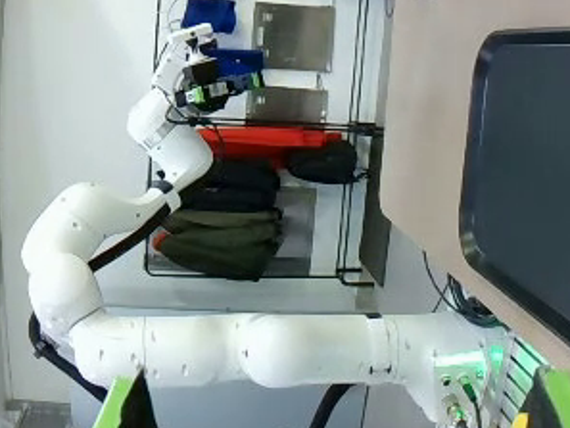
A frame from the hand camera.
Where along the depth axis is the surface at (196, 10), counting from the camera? 13.3ft.
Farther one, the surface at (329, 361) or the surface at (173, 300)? The surface at (173, 300).
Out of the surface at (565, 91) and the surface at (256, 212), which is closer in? The surface at (565, 91).
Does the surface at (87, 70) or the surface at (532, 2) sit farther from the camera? The surface at (87, 70).
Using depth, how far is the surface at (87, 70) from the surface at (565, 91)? 13.1ft.
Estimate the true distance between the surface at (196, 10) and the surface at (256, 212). 4.2ft.
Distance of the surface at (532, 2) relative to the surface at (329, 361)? 1.9ft.
